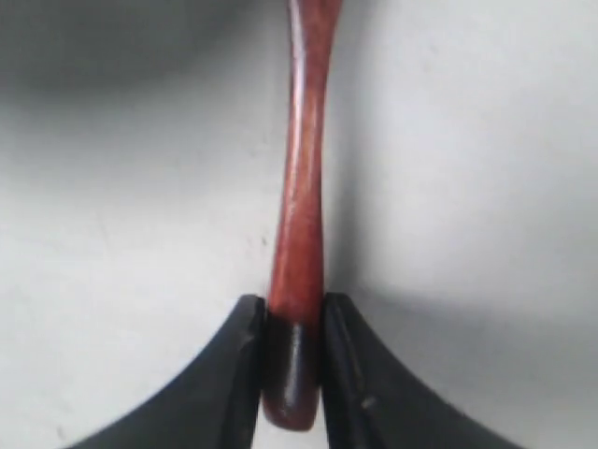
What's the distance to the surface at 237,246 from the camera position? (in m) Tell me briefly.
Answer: The camera is separated from the surface at 237,246 by 0.124 m.
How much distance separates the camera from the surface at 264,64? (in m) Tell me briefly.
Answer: The surface at 264,64 has a depth from the camera of 0.108 m.
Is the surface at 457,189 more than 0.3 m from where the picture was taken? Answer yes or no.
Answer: No
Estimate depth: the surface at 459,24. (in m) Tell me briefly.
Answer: The surface at 459,24 sits 0.107 m from the camera.
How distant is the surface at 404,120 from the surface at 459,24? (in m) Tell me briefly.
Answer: Between the surface at 459,24 and the surface at 404,120, the distance is 0.024 m.
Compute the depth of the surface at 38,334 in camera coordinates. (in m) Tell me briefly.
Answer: From the viewpoint of this photo, the surface at 38,334 is 0.130 m away.
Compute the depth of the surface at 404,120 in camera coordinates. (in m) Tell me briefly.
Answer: The depth of the surface at 404,120 is 0.114 m.
